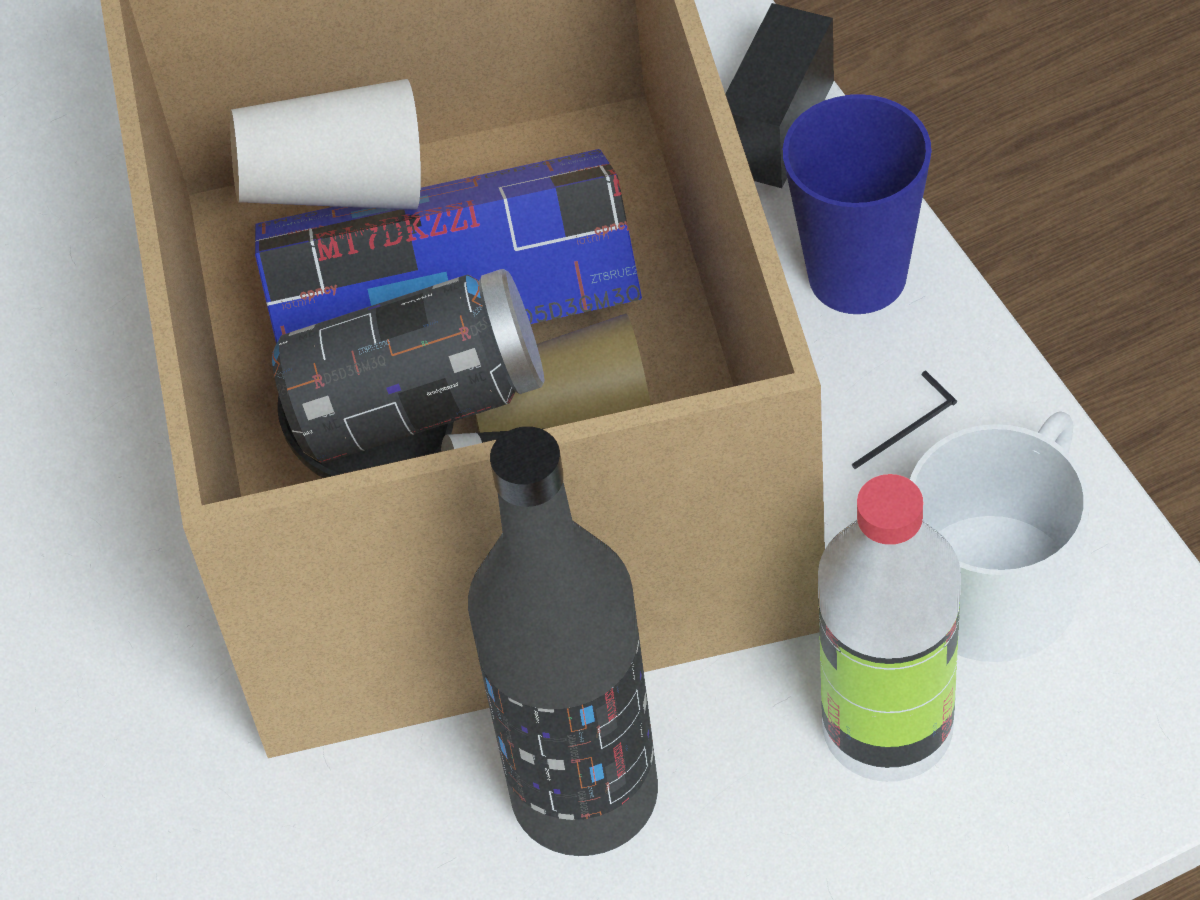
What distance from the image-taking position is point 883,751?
1402mm

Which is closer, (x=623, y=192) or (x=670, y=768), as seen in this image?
(x=670, y=768)

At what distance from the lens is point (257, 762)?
1463 mm

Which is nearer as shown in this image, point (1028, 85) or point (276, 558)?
point (276, 558)

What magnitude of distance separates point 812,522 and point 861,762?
0.127m

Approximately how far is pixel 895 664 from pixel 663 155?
44.9 cm

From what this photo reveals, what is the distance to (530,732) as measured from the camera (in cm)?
131.9

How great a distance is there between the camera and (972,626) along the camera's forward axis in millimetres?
1438

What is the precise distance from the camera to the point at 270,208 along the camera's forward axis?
5.492ft

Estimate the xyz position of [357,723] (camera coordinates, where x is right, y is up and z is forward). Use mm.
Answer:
(-125, -141, 1455)

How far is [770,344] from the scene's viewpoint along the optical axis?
1.371 meters

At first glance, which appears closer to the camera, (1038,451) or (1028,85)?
(1038,451)

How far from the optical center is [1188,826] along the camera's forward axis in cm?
140.1

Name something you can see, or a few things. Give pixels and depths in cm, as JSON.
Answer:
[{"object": "hex key", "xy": [913, 425], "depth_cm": 154.7}, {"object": "jar", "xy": [406, 365], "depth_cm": 140.5}]

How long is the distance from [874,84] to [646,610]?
1.506 meters

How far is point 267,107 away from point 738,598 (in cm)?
36.8

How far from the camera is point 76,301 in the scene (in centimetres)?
164.9

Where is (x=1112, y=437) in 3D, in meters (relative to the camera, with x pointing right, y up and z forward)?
(0.469, 0.011, 2.575)
